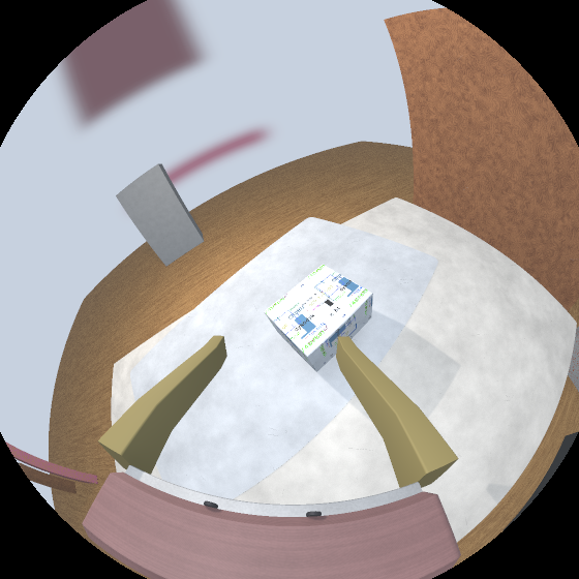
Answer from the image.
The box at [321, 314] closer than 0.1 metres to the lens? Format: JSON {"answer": false}
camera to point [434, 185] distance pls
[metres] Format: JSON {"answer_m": 0.417}
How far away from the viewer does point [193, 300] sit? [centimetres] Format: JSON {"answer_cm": 161.9}
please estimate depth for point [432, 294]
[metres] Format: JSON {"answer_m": 0.257}
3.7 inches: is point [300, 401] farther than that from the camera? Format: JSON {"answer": true}
